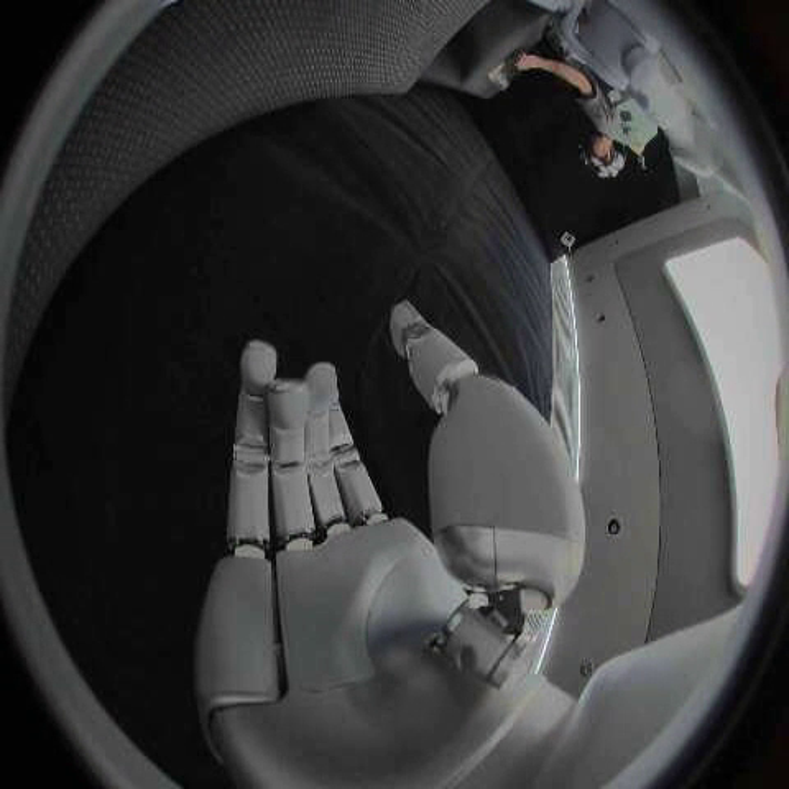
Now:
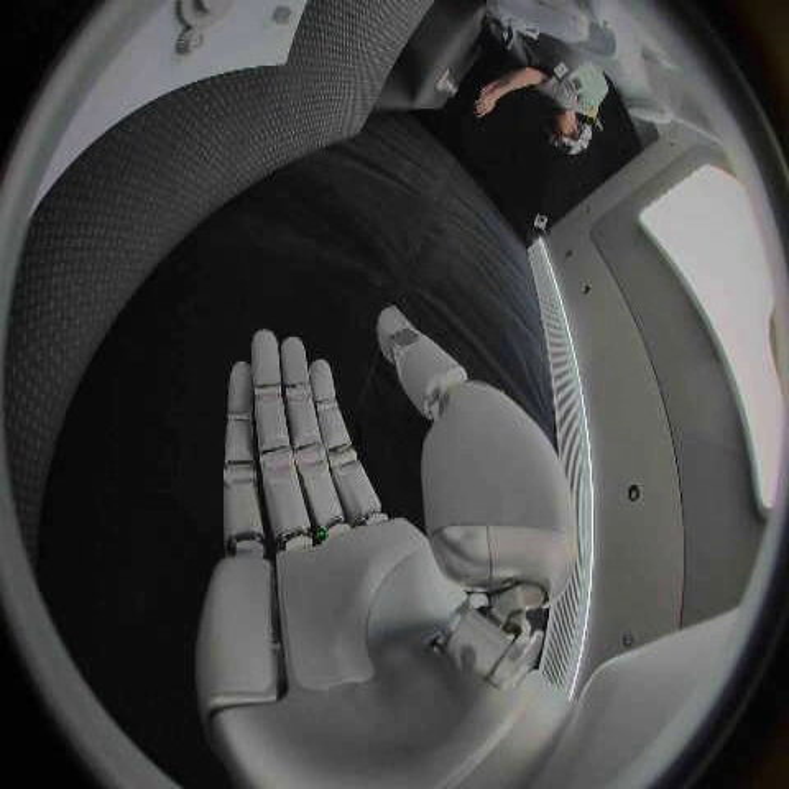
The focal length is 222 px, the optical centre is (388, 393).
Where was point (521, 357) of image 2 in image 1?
[527, 365]
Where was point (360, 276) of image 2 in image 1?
[382, 235]
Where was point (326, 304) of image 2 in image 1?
[343, 252]
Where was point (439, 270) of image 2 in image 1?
[461, 253]
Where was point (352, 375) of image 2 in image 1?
[358, 329]
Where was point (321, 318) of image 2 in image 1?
[336, 264]
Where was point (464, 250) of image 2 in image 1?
[488, 243]
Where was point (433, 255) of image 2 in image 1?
[457, 237]
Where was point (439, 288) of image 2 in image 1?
[458, 271]
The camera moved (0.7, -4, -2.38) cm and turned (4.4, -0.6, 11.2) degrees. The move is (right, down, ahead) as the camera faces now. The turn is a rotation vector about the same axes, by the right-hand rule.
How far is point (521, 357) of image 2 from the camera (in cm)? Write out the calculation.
In image 1: (527, 365)
Lens distortion: too large to triangulate
Depth by eye ≈ 154.1 cm
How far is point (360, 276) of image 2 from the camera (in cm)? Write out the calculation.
In image 1: (382, 235)
Lens distortion: too large to triangulate
Depth by eye ≈ 81.4 cm
